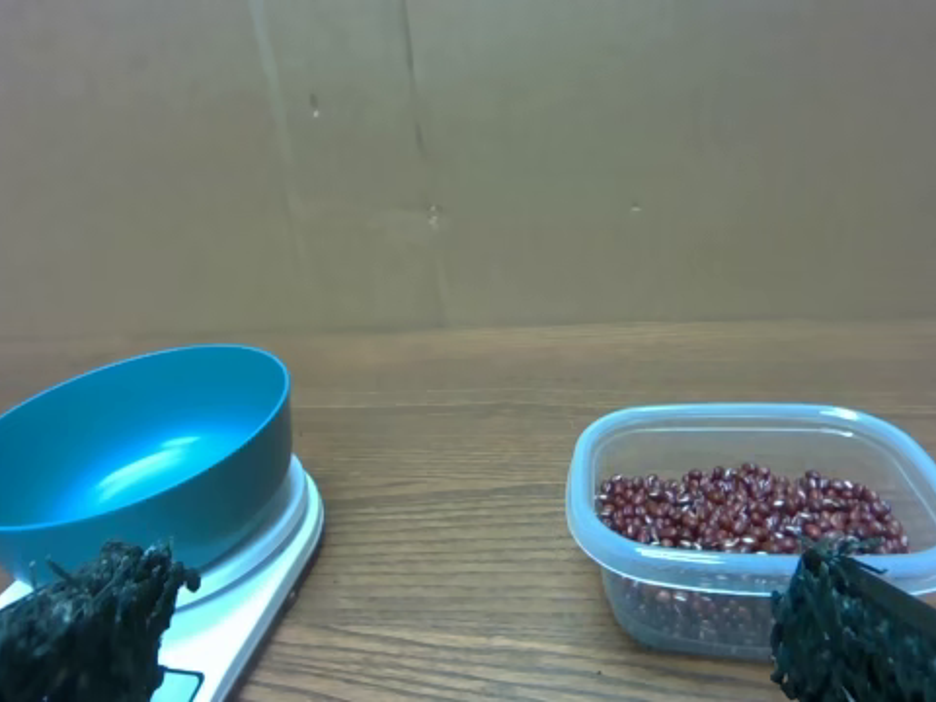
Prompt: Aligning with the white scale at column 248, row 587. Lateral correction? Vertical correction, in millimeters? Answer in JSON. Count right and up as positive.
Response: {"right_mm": -121, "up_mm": -172}

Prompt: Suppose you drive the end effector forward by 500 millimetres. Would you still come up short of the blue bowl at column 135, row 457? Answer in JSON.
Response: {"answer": false}

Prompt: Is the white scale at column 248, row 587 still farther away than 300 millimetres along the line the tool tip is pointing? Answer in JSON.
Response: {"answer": false}

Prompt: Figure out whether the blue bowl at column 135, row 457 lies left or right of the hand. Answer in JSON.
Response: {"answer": "left"}

